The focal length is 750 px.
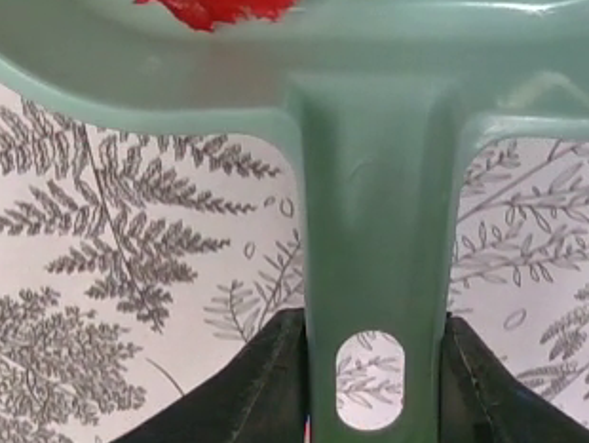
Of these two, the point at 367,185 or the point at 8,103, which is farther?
the point at 8,103

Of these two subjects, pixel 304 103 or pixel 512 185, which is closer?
pixel 304 103

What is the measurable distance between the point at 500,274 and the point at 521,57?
0.228ft

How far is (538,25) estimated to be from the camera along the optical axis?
130 millimetres

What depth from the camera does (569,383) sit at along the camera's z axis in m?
0.207

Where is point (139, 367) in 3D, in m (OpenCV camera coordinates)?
(-0.044, 0.042, 0.218)

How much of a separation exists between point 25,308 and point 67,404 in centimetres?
4.2

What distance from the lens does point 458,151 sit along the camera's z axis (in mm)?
116

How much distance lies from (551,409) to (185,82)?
0.245 feet

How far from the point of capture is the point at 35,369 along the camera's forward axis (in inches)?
8.77

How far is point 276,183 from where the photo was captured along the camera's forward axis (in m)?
0.169

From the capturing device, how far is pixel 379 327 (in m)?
0.133

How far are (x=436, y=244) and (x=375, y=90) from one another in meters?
0.028

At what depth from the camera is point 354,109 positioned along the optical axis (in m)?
0.119

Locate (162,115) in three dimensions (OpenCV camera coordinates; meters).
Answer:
(-0.019, -0.016, 0.113)

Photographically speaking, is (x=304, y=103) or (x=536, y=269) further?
(x=536, y=269)

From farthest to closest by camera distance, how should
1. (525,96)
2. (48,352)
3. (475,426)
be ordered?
(48,352)
(525,96)
(475,426)

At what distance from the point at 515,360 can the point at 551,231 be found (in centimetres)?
4.8

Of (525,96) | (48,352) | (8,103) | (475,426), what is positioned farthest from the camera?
(48,352)

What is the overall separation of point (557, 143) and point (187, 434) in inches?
4.13

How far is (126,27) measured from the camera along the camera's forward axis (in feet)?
0.437

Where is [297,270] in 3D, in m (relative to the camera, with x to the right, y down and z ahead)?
(0.001, 0.012, 0.187)

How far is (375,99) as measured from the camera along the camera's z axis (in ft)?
0.389
